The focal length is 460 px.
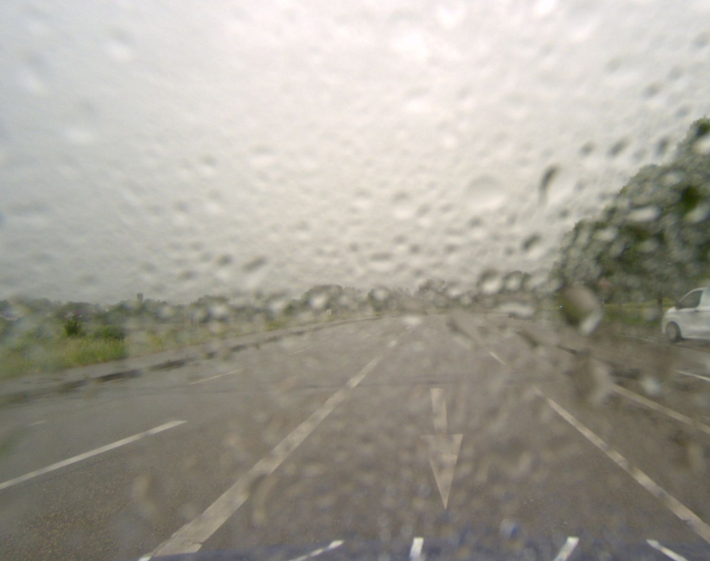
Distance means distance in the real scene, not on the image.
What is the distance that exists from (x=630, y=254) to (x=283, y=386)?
111 feet

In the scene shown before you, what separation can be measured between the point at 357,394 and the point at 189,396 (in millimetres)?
3609

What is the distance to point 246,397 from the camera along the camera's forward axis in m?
9.27

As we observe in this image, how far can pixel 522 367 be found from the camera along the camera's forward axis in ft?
34.6

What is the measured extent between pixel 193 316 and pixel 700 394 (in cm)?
2214

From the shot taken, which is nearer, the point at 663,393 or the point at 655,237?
the point at 663,393

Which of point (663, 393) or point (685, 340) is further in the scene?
point (685, 340)

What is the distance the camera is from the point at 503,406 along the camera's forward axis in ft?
22.7

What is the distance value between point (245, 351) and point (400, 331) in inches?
385

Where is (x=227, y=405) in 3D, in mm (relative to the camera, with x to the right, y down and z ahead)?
(-2257, 2309, 8628)

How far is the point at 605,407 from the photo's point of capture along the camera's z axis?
6342 millimetres

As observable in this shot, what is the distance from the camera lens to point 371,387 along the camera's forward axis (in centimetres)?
919

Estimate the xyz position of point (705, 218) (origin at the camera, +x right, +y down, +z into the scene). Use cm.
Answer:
(1785, -319, 2109)

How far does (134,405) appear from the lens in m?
9.41

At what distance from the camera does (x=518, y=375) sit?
9.51 meters

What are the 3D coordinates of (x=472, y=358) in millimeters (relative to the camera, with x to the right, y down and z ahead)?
(3479, 2284, 12793)

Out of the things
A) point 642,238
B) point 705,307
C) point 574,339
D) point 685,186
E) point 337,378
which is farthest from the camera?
point 642,238

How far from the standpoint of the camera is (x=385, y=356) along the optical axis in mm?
14601

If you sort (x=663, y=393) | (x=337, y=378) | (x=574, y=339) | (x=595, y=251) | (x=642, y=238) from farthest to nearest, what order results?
(x=595, y=251)
(x=642, y=238)
(x=574, y=339)
(x=337, y=378)
(x=663, y=393)

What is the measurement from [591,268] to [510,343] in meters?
39.0

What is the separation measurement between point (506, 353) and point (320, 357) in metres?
6.18

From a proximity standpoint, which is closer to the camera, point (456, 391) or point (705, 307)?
point (456, 391)

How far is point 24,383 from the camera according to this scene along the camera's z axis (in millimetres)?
12642
